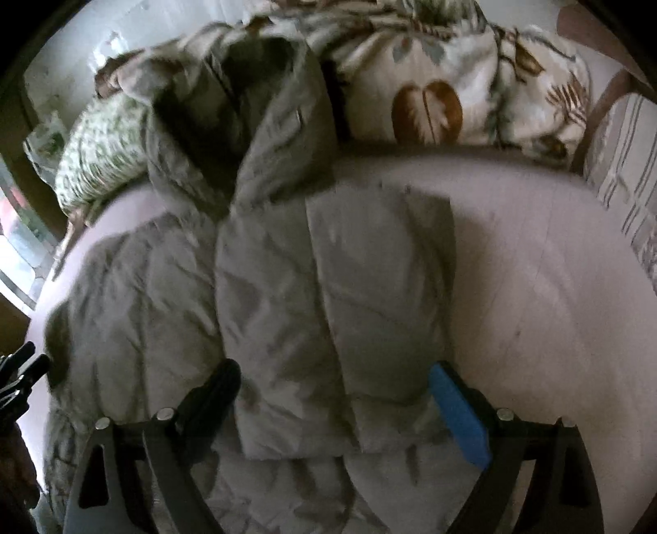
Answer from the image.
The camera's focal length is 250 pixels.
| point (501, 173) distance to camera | 12.2in |
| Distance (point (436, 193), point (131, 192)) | 24.3in |
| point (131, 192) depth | 16.3in |
